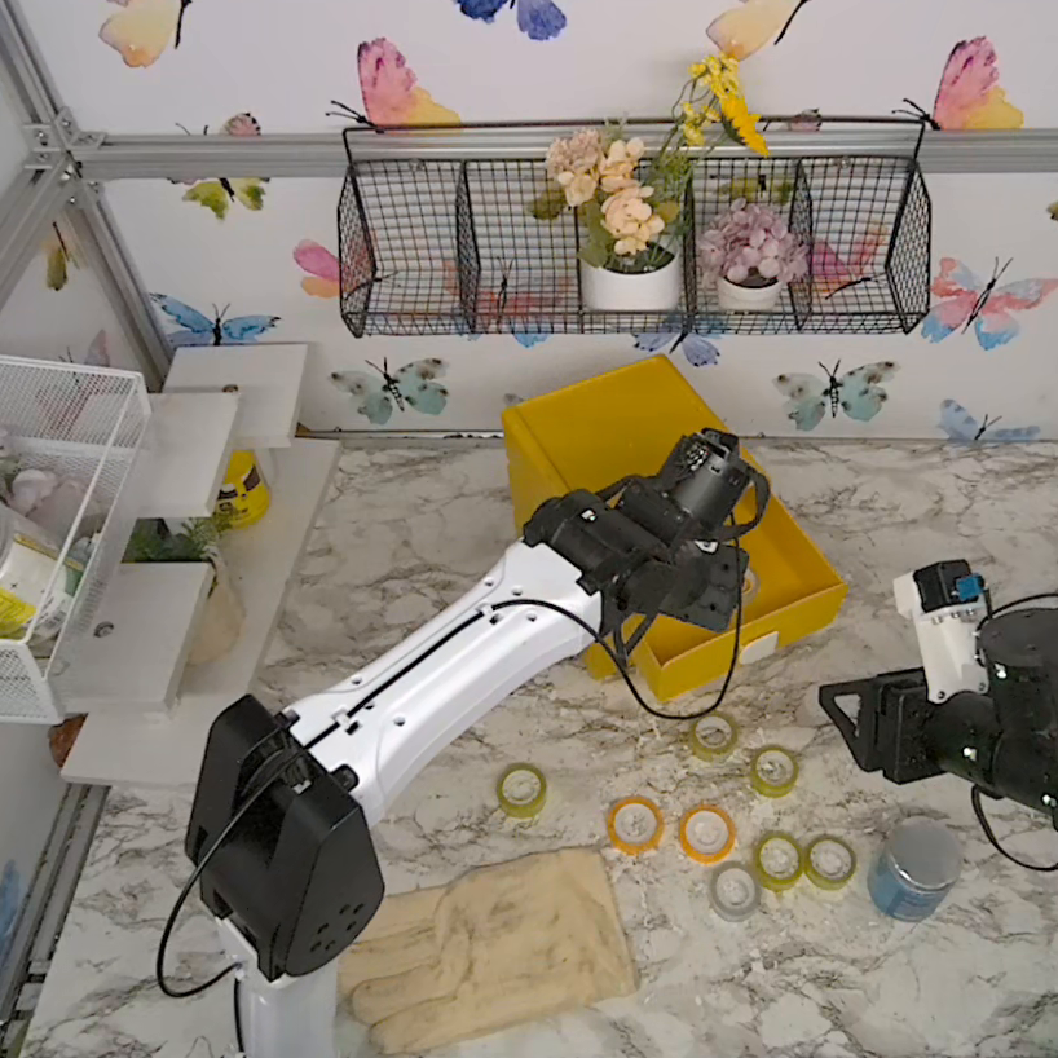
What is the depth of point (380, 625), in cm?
106.8
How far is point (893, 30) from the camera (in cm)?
89.3
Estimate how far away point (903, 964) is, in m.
0.84
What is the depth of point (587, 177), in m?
0.84
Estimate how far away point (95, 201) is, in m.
0.98
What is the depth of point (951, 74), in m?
0.93
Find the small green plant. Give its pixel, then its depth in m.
(151, 538), 0.988 m
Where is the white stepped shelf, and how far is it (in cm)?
(210, 528), 97.9 cm
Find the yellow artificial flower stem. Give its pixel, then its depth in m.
(713, 92), 0.833 m
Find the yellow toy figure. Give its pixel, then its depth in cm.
(248, 498), 110.1 cm
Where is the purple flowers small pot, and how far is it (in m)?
(748, 251), 0.889 m
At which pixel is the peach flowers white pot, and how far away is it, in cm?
(622, 199), 82.2 cm
